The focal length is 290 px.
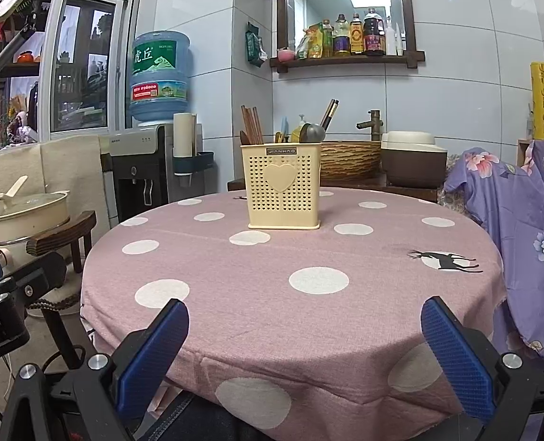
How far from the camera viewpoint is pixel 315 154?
0.49 metres

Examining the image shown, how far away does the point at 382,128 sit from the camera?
4.236 ft

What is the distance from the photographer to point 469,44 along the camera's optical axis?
0.97m

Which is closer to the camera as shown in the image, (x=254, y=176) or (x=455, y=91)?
(x=254, y=176)

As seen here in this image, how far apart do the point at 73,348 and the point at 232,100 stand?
1.12 meters

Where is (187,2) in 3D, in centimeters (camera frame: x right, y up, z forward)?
(-44.9, 106.2, 109.5)

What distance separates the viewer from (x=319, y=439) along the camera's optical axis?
0.762ft

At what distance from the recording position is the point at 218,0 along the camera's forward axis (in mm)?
1032

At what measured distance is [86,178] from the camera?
104.1cm

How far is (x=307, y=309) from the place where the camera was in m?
0.28

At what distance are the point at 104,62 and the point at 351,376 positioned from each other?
152.3 centimetres

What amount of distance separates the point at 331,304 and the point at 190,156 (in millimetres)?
911

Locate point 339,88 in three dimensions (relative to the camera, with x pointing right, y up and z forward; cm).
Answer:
(32.4, 66.2, 132.0)

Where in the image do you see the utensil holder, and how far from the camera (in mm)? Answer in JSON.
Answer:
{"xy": [284, 186], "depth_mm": 516}

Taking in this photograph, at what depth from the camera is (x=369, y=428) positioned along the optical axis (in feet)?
0.74

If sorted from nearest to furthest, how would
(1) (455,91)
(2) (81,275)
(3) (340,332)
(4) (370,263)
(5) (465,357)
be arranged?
(5) (465,357), (3) (340,332), (4) (370,263), (2) (81,275), (1) (455,91)

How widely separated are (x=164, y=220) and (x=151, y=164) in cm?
49.2

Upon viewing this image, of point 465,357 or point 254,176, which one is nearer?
point 465,357
